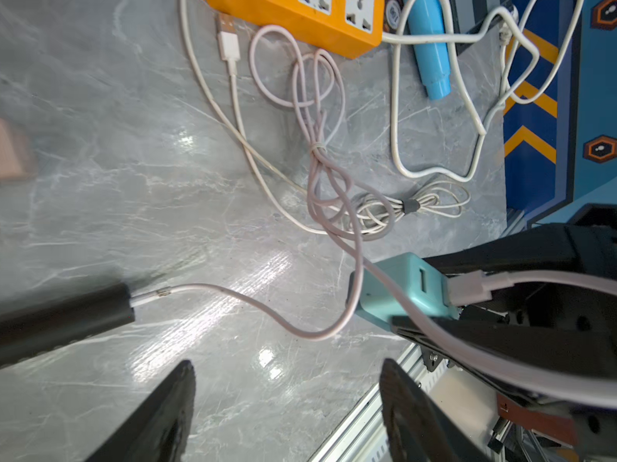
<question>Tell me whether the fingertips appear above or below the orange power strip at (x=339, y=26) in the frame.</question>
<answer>Below.</answer>
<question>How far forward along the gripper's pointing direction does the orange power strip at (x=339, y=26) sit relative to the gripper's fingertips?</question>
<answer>0.206 m.</answer>
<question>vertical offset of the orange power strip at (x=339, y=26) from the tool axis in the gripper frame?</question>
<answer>Up 0.131 m.</answer>
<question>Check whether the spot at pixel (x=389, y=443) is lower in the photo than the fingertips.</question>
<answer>Yes.</answer>
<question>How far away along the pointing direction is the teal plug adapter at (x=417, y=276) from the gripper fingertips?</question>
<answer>0.045 m.</answer>
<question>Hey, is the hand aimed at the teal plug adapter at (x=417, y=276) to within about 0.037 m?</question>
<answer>No.</answer>
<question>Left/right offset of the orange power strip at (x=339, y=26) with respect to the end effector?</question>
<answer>Right 0.043 m.</answer>
